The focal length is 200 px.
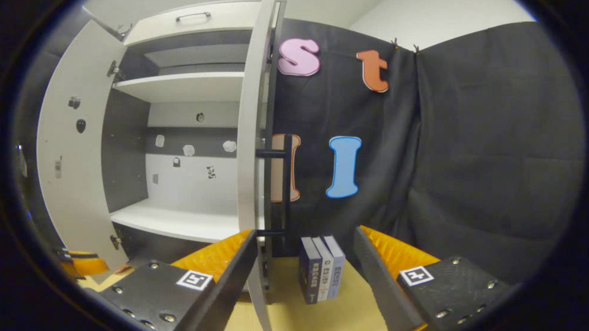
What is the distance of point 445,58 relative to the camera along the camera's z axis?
1.771ft

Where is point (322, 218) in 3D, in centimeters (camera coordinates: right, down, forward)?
(12.0, 26.7, 81.0)

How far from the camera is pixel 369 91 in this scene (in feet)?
2.411

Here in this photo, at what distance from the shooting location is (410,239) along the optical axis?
0.751 m

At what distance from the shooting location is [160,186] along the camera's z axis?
617 millimetres

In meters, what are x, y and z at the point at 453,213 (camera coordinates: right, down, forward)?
(0.608, 0.226, 0.530)

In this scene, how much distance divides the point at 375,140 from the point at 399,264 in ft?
2.472

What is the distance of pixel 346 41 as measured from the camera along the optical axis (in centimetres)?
72.5

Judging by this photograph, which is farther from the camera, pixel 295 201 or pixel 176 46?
pixel 295 201

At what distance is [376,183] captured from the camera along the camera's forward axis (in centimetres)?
77.0

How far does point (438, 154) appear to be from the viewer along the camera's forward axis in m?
0.632

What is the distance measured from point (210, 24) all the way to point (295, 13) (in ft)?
5.762

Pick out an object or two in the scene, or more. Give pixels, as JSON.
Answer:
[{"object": "yellow wooden table", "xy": [331, 314]}]

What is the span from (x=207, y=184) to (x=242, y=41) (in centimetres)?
56.7

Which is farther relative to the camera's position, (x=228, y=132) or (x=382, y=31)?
(x=382, y=31)

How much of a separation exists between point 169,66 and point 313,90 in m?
0.626

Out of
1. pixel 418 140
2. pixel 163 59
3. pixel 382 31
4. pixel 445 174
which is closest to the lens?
pixel 163 59

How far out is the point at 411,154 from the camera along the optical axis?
744mm
